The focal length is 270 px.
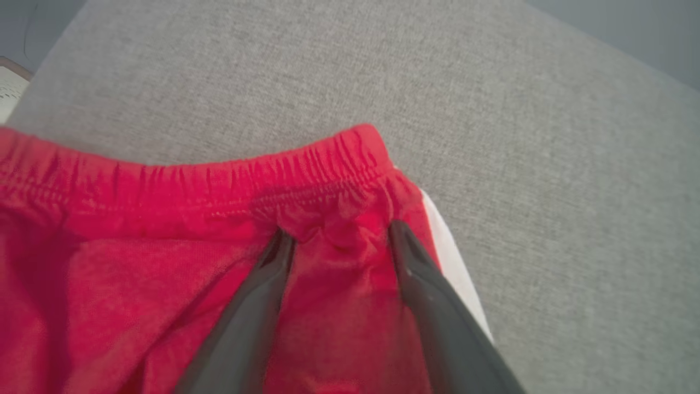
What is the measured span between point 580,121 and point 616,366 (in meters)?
0.100

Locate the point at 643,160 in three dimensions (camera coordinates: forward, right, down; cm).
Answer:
(11.0, 12.8, -2.1)

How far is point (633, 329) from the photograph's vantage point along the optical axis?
9.5 cm

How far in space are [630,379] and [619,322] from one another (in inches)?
0.84

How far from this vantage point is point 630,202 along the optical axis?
107mm

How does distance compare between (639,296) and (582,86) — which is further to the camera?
(582,86)

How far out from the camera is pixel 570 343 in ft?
0.302

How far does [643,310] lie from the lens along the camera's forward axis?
9.6 centimetres

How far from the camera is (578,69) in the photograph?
0.126 meters

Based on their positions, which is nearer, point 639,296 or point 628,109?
point 639,296

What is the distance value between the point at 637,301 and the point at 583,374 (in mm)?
37

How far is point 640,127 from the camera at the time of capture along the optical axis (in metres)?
0.115

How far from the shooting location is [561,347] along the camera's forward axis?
91 mm

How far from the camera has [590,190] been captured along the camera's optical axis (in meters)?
0.107

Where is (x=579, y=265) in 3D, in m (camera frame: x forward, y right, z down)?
(0.099, 0.088, 0.021)
